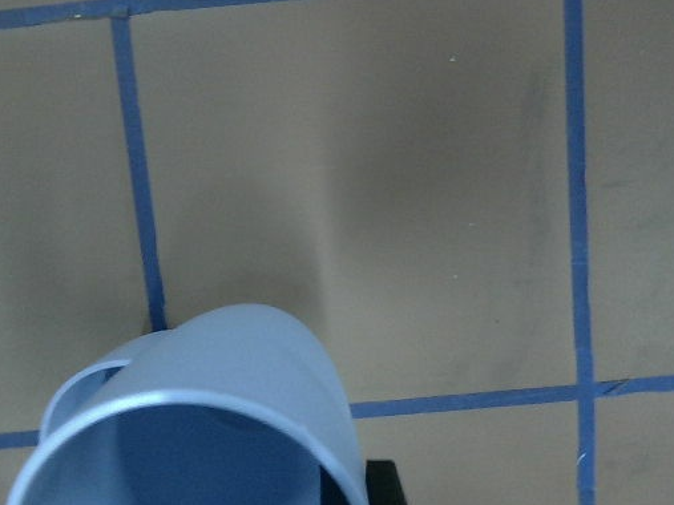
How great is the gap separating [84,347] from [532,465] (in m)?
0.28

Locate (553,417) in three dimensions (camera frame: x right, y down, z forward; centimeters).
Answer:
(12.8, 9.8, 36.8)

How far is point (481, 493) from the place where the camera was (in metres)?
0.37

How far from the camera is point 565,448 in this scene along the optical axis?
371mm

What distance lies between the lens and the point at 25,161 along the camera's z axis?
0.34 metres

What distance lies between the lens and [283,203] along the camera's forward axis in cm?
34.6

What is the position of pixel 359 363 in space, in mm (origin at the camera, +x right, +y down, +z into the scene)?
(13, 65, 360)

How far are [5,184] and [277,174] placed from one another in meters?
0.15

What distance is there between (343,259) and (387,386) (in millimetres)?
79

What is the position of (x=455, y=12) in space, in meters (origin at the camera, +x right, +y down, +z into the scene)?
(0.063, -0.127, 0.336)

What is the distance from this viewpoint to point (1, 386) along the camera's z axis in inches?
13.92

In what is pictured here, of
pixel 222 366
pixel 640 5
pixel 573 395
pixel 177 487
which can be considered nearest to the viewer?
pixel 222 366

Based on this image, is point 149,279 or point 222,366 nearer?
point 222,366

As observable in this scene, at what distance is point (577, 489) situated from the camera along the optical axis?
375mm

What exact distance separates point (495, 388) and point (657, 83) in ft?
0.63

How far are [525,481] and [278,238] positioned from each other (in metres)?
0.21

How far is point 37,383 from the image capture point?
35.4cm

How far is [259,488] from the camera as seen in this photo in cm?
19.7

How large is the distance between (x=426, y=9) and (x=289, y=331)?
7.87 inches

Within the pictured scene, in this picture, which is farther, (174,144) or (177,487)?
(174,144)

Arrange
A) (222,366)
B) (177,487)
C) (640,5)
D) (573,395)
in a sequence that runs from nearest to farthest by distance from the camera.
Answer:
1. (222,366)
2. (177,487)
3. (640,5)
4. (573,395)

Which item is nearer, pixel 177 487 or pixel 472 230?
pixel 177 487

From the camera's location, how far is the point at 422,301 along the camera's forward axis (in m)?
0.36
